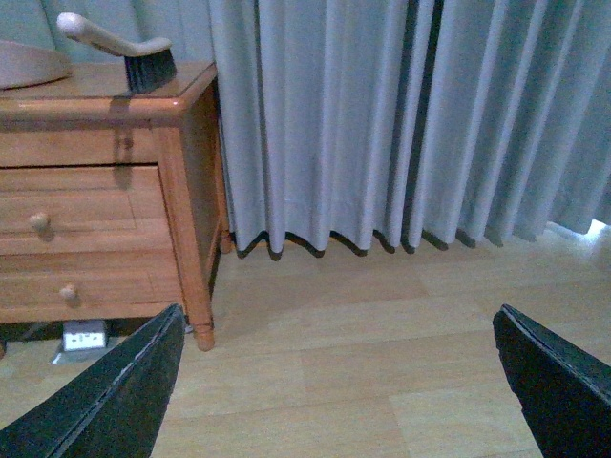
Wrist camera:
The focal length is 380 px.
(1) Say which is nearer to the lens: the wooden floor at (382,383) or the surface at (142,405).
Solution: surface at (142,405)
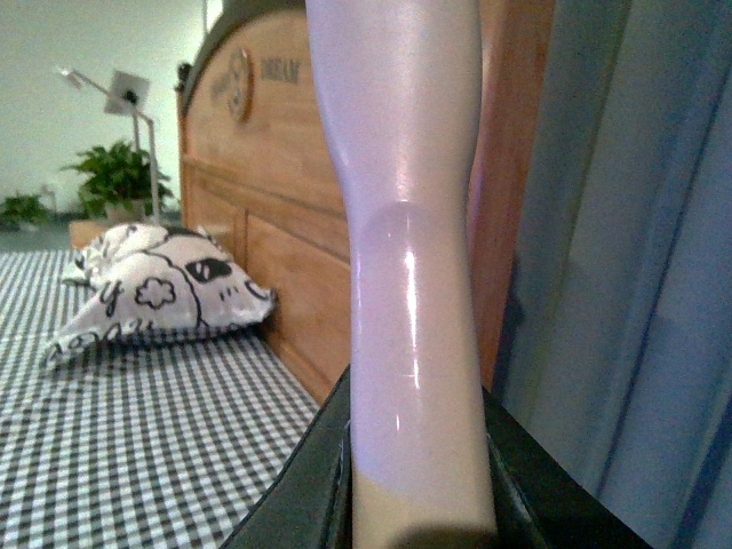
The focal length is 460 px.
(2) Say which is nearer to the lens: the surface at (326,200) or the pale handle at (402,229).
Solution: pale handle at (402,229)
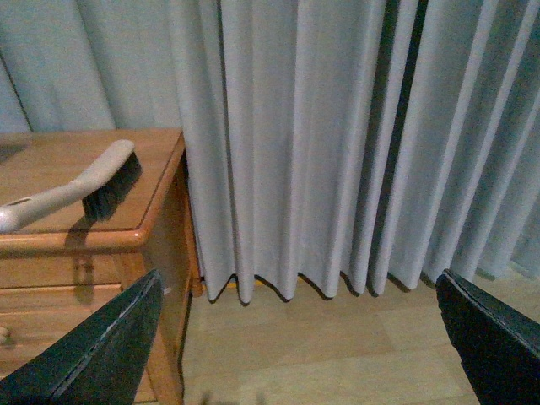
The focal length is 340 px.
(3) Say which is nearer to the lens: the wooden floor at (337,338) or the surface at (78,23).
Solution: surface at (78,23)
